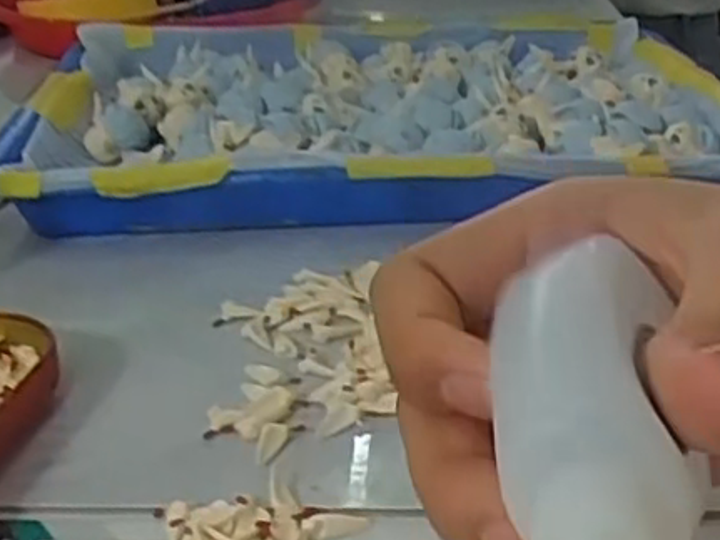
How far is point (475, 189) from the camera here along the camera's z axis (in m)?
0.40

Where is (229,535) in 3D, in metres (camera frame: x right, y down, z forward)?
(-0.030, 0.062, 0.245)

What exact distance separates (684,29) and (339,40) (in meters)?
0.85

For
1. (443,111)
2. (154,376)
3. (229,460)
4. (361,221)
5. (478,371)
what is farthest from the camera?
(443,111)

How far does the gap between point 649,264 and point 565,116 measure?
0.29 m

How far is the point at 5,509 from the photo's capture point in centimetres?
26.5

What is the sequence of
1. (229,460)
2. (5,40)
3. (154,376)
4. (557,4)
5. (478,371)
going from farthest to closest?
(557,4)
(5,40)
(154,376)
(229,460)
(478,371)

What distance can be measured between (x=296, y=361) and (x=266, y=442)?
4.6cm

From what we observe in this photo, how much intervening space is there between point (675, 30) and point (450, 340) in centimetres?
122.8

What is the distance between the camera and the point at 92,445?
28.8 cm

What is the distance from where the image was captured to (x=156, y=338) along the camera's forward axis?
33.6cm

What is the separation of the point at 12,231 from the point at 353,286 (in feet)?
0.49

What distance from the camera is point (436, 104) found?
481 millimetres

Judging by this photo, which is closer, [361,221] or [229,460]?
[229,460]

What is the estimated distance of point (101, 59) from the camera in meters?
0.58

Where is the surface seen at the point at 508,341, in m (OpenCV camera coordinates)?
(0.024, 0.012, 0.167)

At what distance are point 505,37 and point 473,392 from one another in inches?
18.20

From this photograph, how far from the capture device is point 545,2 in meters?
0.93

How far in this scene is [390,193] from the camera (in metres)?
0.40

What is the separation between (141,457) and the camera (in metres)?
0.28

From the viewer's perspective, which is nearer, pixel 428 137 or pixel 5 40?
pixel 428 137

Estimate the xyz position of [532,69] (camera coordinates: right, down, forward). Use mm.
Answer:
(91, -106, 544)

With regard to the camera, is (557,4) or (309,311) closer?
(309,311)
